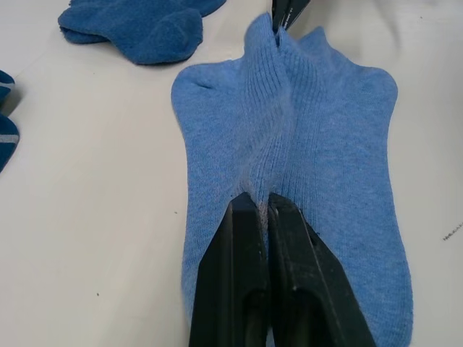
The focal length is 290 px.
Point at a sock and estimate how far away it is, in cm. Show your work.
Location: (312, 148)
Edge pixels: (189, 188), (387, 177)
Size in the image = √((387 − 189)² + (188 − 177)²) = 198 px
Physical size ≈ 9.3 cm
Distance = focal length × physical size ÷ size in the image = 290 × 9.3 ÷ 198 = 13.6 cm
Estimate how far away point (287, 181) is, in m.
0.11
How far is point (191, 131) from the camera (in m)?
0.17
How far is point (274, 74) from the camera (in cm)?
13.8
